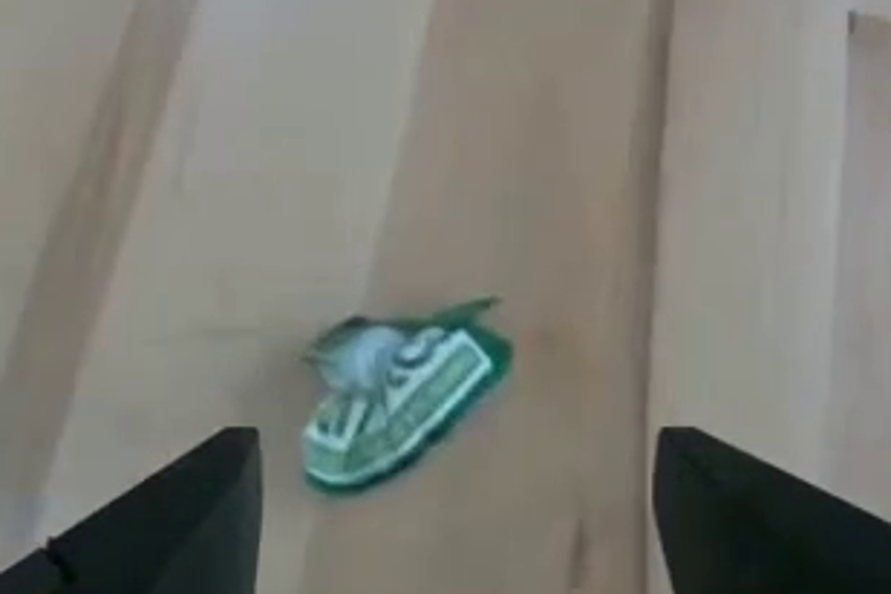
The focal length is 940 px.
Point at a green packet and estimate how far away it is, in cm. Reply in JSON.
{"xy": [413, 370], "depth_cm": 15.2}
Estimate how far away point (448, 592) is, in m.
0.154
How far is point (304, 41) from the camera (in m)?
0.181
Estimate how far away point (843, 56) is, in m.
0.198
